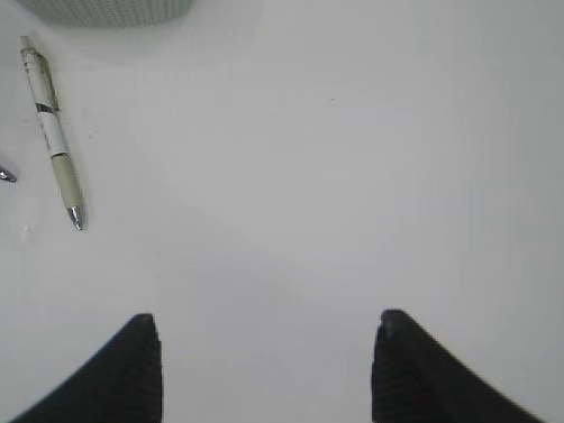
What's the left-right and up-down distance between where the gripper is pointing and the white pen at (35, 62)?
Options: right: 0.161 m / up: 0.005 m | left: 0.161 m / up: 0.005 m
left: 0.161 m / up: 0.005 m
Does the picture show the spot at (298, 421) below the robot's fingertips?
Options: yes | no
yes
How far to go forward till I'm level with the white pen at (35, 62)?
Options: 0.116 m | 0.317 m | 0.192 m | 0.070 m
0.317 m
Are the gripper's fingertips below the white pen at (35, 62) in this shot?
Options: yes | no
yes
